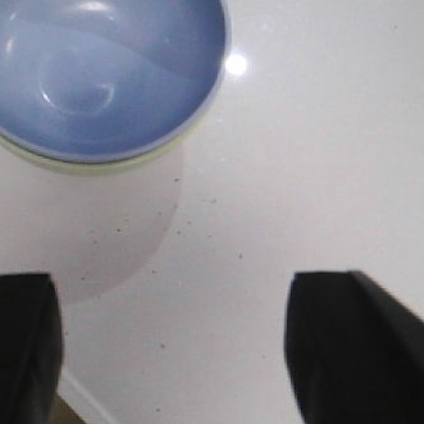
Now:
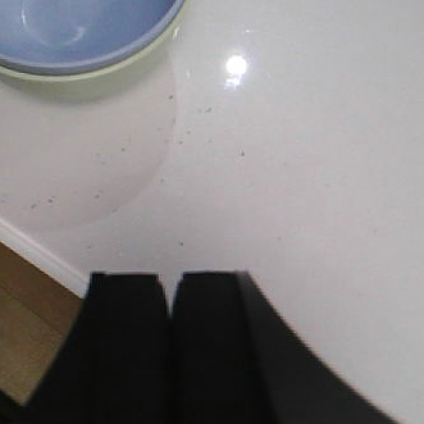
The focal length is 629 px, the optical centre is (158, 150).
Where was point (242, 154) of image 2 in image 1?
[239, 256]
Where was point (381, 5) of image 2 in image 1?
[405, 117]
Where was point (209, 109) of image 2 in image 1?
[213, 201]
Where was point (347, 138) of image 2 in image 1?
[348, 258]
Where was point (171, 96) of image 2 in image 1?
[176, 180]
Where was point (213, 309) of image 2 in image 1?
on the gripper
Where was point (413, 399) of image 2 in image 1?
out of view
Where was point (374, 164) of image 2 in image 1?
hidden
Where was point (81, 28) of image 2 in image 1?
[96, 93]
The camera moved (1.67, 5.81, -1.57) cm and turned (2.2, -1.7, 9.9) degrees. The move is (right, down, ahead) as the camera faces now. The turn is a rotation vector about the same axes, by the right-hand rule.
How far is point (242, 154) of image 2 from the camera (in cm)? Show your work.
Same point in image 1: (239, 256)
Lens distortion: small
Corrected for the turn = (239, 256) rotated by (-2.2, 1.7, -9.9) degrees = (278, 264)
Parallax in y = 264 − 154 = 110 px
Pixels from centre = 264 − 150 = 114 px
Depth = (focal length × move down − pixels from centre × move ahead) / parallax = (629 × 5.81 − 114 × (-1.57)) / 110 = (3654.49 − (-178.98)) / 110 = 3833.47 / 110 = 34.8 cm
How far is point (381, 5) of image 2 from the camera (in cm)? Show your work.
Same point in image 1: (405, 117)
Lens distortion: small
Corrected for the turn = (405, 117) rotated by (-2.2, 1.7, -9.9) degrees = (419, 97)
Parallax in y = 97 − 5 = 92 px
Pixels from centre = 97 − 150 = -53 px
Depth = (focal length × move down − pixels from centre × move ahead) / parallax = (629 × 5.81 − (-53) × (-1.57)) / 92 = (3654.49 − 83.21) / 92 = 3571.28 / 92 = 38.8 cm
